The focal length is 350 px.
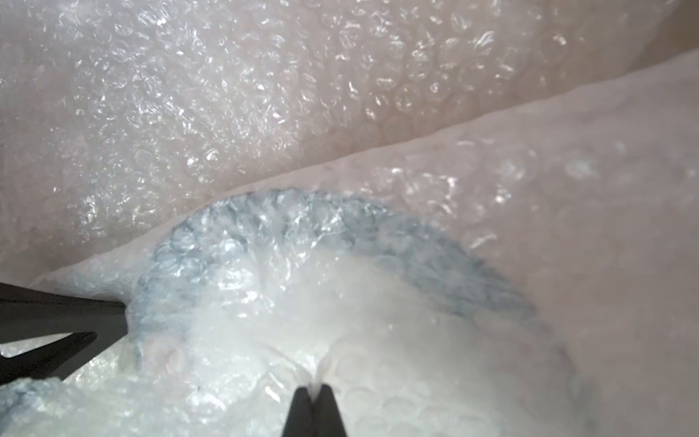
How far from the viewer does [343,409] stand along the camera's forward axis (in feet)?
0.477

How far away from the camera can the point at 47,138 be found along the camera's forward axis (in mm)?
177

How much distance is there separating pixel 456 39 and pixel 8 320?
8.81 inches

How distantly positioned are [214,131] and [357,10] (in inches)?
3.23

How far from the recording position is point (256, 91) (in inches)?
6.15

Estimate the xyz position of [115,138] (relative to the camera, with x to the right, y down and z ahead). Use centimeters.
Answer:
(-12.5, -4.0, 17.0)

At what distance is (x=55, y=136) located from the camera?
17.6cm

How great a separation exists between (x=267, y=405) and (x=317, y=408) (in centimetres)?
7.7

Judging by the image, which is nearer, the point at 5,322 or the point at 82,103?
the point at 5,322

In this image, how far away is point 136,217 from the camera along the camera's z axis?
171mm

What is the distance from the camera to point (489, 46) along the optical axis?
0.484 ft

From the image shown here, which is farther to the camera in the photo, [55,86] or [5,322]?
[55,86]

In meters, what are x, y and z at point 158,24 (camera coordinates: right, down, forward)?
(-0.096, -0.091, 0.162)

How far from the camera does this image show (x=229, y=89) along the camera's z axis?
0.158 metres

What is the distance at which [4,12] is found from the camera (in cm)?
17.9

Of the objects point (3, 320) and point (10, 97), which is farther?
point (10, 97)

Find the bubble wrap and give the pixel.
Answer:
(369, 425)
